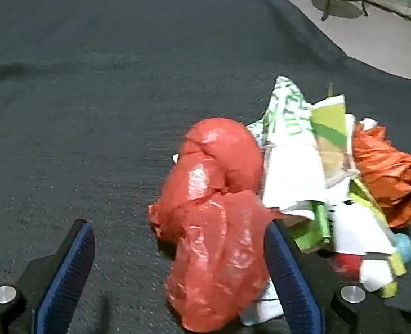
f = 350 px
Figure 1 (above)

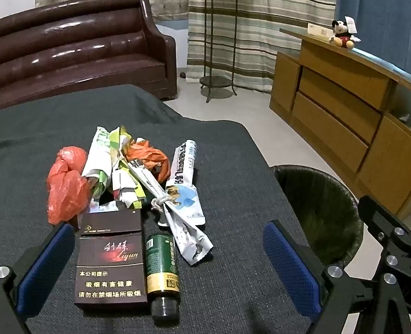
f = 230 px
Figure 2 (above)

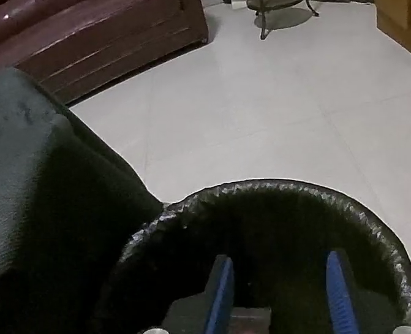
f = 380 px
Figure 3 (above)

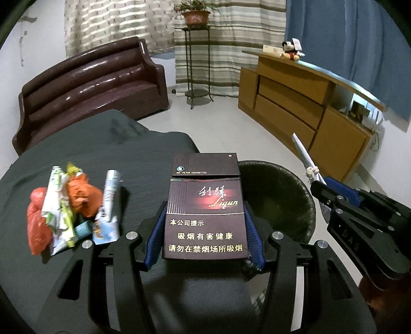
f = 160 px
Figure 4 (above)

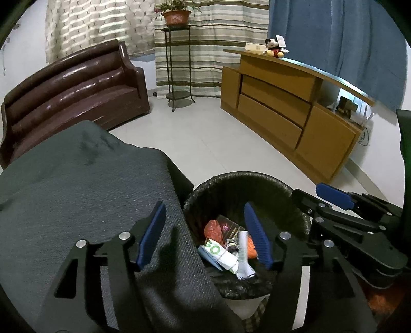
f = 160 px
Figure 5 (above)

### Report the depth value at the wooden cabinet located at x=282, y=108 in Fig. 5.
0.924 meters.

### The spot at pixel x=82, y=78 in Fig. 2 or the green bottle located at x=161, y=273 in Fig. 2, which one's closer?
The green bottle located at x=161, y=273 in Fig. 2.

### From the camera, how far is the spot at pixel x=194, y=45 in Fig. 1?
0.316 meters.

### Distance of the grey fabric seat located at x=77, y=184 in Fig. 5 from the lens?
0.163 meters.

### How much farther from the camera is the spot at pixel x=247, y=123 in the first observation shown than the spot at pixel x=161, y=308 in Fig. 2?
0.091 meters.

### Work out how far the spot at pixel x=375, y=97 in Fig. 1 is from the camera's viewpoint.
0.240 meters.

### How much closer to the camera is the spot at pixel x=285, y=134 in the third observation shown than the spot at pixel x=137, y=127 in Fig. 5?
0.276 meters.

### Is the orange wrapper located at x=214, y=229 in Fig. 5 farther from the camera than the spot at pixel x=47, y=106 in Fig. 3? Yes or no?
No.

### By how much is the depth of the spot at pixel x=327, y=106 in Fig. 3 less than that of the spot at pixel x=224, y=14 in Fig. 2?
0.498 meters.

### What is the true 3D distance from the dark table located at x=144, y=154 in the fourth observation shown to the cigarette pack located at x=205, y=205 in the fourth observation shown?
0.154 meters.

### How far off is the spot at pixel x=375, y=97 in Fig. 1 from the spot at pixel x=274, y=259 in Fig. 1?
0.191 meters.

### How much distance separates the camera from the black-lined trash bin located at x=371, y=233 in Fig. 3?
0.225 meters.

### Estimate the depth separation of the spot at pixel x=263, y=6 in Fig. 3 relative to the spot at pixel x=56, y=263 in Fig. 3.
1.374 meters.

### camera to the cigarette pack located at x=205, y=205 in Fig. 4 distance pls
0.106 meters.

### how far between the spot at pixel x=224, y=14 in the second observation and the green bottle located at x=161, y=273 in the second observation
2.062 meters.

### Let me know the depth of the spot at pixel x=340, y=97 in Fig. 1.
0.159 meters.

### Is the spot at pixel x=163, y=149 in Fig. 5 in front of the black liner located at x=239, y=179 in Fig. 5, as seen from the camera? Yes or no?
No.

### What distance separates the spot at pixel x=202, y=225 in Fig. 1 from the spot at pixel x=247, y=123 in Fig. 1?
0.106 meters.

